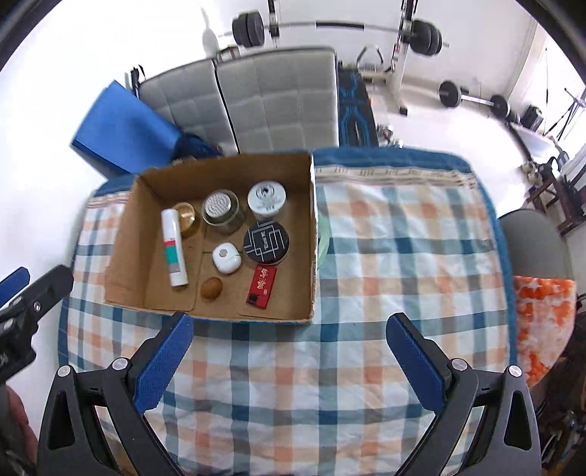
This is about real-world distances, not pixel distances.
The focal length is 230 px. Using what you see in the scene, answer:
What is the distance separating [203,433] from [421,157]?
2.257 ft

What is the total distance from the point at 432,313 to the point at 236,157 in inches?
16.49

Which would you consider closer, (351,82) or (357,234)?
(357,234)

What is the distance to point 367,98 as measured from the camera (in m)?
1.362

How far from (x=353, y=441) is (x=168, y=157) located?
3.440 ft

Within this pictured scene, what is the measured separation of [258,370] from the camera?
322mm

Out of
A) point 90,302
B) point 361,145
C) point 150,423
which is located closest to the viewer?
point 150,423

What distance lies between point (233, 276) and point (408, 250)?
12.23 inches

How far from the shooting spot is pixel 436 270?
35.7 centimetres

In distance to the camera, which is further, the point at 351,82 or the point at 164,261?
the point at 351,82

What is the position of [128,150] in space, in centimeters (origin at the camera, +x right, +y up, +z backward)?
(-58.7, 32.3, -64.6)

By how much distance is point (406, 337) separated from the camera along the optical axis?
0.088 meters

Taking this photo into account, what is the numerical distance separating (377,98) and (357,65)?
14.56 inches

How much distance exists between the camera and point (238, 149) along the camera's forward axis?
0.868m

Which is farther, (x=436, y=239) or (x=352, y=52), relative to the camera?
(x=352, y=52)

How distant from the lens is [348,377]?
1.006ft

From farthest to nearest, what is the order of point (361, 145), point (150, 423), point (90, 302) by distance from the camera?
point (361, 145) → point (90, 302) → point (150, 423)

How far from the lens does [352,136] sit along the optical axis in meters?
1.299

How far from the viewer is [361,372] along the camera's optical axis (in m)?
0.308

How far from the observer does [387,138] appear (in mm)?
1342

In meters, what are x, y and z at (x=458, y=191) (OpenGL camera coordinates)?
(0.343, 0.100, -0.389)

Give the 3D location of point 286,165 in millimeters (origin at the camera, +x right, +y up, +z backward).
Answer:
(-10, 120, -375)

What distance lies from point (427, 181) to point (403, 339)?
1.387 feet
